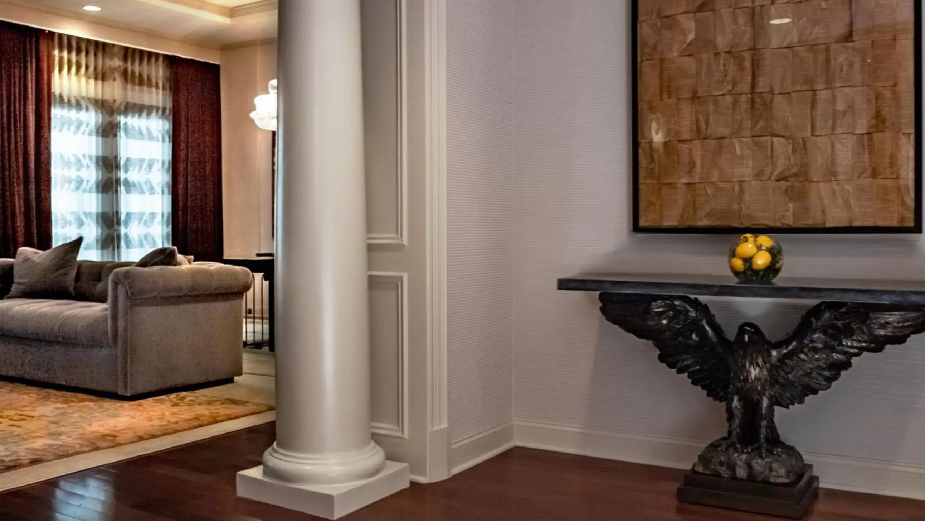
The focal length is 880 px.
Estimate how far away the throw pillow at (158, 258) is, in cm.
559.4
